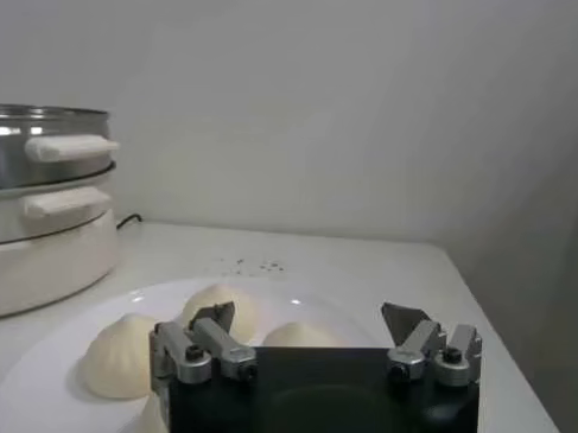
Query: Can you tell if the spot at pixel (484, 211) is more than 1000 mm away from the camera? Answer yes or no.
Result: No
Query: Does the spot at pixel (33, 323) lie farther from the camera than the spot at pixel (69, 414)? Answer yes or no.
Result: Yes
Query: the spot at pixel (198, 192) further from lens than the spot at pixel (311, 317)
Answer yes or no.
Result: Yes
